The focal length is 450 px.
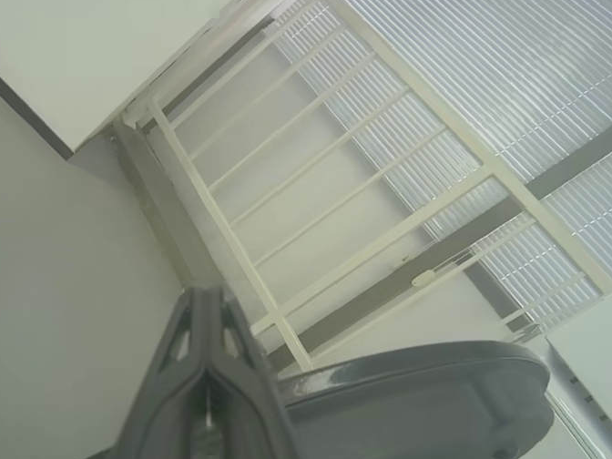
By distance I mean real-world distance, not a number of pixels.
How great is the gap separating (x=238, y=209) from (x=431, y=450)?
1.58 metres

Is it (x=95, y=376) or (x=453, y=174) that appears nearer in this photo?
(x=95, y=376)

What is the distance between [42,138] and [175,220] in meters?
0.57

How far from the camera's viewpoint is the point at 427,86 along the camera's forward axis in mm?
1576

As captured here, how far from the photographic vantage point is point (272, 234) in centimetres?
167.9

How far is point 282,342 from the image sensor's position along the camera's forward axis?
1.59 metres

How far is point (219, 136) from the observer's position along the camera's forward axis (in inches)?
70.27

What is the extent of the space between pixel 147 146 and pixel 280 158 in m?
0.64

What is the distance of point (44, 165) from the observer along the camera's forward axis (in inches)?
51.79

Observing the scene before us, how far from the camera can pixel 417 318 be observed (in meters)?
1.51

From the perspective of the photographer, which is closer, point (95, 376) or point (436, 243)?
point (95, 376)

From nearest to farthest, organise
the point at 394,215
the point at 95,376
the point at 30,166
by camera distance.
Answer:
the point at 95,376, the point at 30,166, the point at 394,215

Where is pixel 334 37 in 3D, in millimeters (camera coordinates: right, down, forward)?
(100, -694, 1692)

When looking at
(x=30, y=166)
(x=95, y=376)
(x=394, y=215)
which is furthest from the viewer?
(x=394, y=215)

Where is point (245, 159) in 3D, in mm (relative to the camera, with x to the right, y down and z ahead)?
(-235, -268, 1742)

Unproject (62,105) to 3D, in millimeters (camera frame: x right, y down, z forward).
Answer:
(-782, -407, 1340)

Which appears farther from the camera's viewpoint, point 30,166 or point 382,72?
point 382,72

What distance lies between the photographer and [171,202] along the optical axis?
5.849 ft

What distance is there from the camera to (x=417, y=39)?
65.30 inches

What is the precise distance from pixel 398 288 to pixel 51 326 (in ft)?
3.53

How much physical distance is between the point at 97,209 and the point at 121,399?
749mm

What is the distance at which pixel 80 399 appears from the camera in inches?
32.95

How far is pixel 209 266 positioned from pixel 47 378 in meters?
0.93
